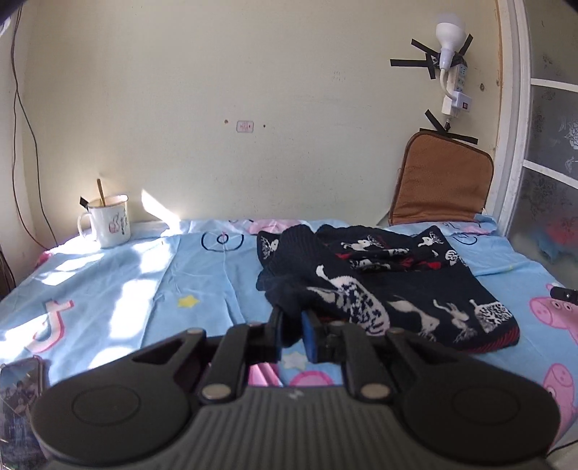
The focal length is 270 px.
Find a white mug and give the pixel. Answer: (108,222)
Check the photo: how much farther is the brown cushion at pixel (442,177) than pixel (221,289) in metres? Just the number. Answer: 0.256
